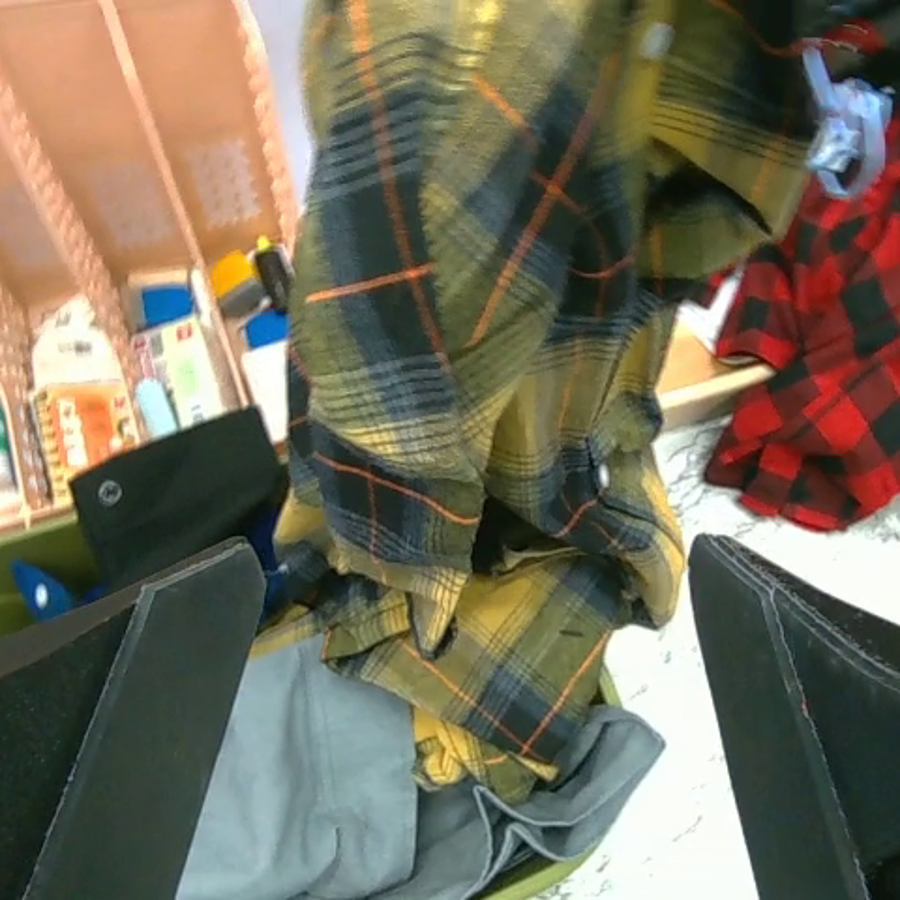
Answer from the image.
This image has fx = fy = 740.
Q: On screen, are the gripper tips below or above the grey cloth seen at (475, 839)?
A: Above.
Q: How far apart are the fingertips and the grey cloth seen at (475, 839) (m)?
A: 0.299 meters.
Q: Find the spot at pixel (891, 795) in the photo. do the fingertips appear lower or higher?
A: Higher.
